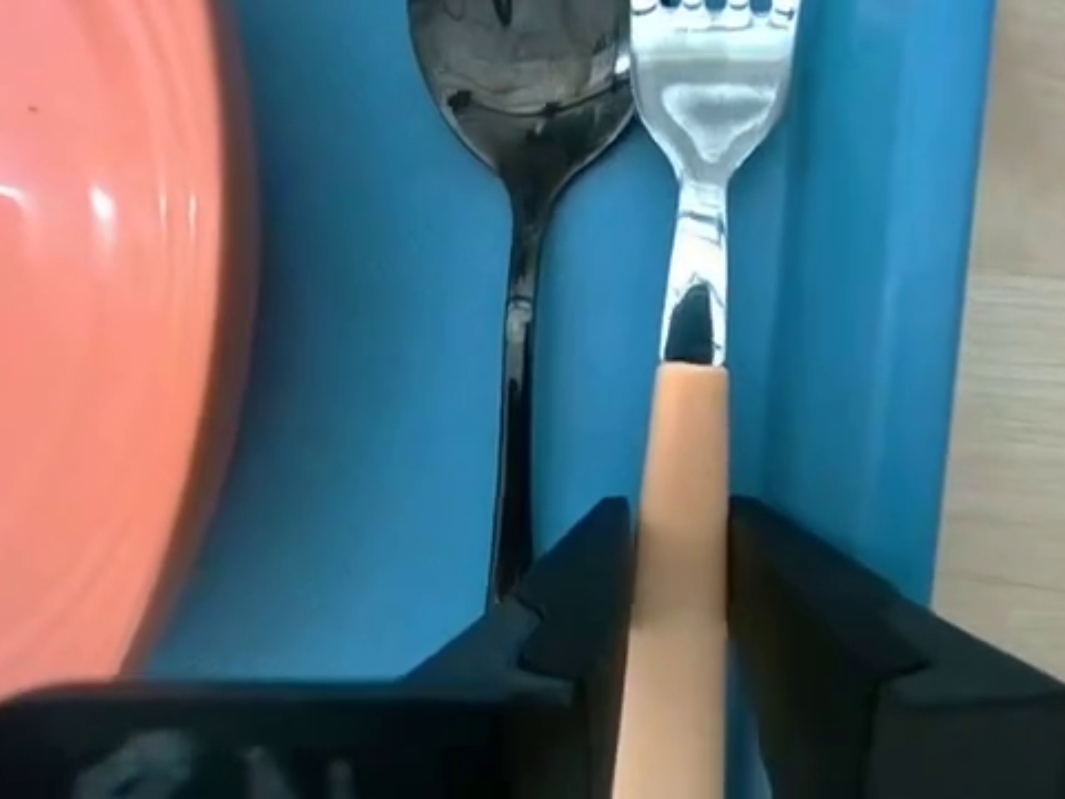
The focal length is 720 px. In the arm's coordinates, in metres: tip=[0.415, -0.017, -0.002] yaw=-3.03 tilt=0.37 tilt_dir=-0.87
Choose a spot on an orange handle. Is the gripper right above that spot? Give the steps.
Orange handle: pixel (673, 691)
Spot straight below the gripper: (686, 523)
Error right in the picture: about 0.001 m
Error up in the picture: about -0.019 m
Picture right, in the arm's axes = (cos(yaw), sin(yaw)) = (cos(-3.03), sin(-3.03)) = (-0.994, -0.111)
Picture up, in the arm's axes = (-sin(yaw), cos(yaw)) = (0.111, -0.994)
Move = error right * picture right + error up * picture up = 0.001 * (-0.994, -0.111) + (-0.019) * (0.111, -0.994) = (-0.003, 0.019) m
New position = tip + move = (0.415, -0.017) + (-0.003, 0.019) = (0.412, 0.002) m
Distance to move = sqrt((-0.003)^2 + 0.019^2) = 0.019 m
Lined up (within 0.02 m)? 0.019 < 0.02, so yes
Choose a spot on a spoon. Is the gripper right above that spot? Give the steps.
Spoon: pixel (520, 56)
Spot straight below the gripper: (686, 523)
Error right in the picture: about -0.025 m
Error up in the picture: about 0.071 m
Picture right, in the arm's axes = (cos(yaw), sin(yaw)) = (cos(-3.03), sin(-3.03)) = (-0.994, -0.111)
Picture up, in the arm's axes = (-sin(yaw), cos(yaw)) = (0.111, -0.994)
Move = error right * picture right + error up * picture up = -0.025 * (-0.994, -0.111) + 0.071 * (0.111, -0.994) = (0.033, -0.068) m
New position = tip + move = (0.415, -0.017) + (0.033, -0.068) = (0.448, -0.085) m
Distance to move = sqrt(0.033^2 + (-0.068)^2) = 0.076 m
Lined up (within 0.02 m)? 0.076 >= 0.02, so no
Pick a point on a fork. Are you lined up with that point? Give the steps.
Fork: pixel (713, 56)
Spot straight below the gripper: (686, 523)
Error right in the picture: about 0.004 m
Error up in the picture: about 0.066 m
Picture right, in the arm's axes = (cos(yaw), sin(yaw)) = (cos(-3.03), sin(-3.03)) = (-0.994, -0.111)
Picture up, in the arm's axes = (-sin(yaw), cos(yaw)) = (0.111, -0.994)
Move = error right * picture right + error up * picture up = 0.004 * (-0.994, -0.111) + 0.066 * (0.111, -0.994) = (0.003, -0.066) m
New position = tip + move = (0.415, -0.017) + (0.003, -0.066) = (0.418, -0.083) m
Distance to move = sqrt(0.003^2 + (-0.066)^2) = 0.066 m
Lined up (within 0.02 m)? 0.066 >= 0.02, so no
